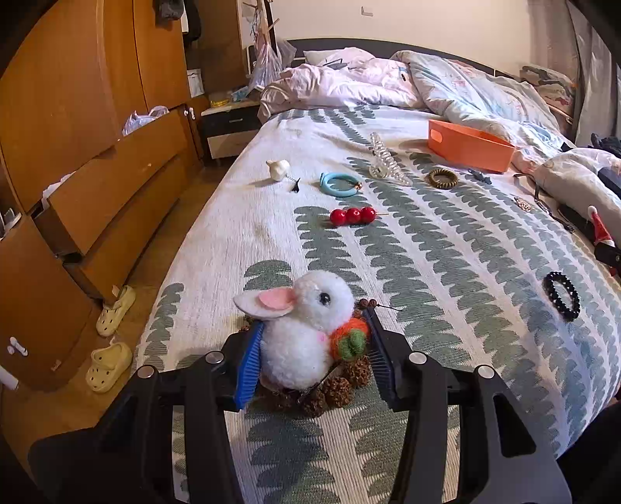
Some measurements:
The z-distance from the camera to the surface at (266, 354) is 94 mm.
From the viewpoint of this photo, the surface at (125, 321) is 683 mm away.
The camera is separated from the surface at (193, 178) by 1455 mm.
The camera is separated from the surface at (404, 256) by 241 mm.
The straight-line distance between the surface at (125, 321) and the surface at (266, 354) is 935 mm.
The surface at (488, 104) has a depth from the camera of 867 mm.
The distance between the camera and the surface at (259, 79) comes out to 1095 mm.
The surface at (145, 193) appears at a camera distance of 798 mm.
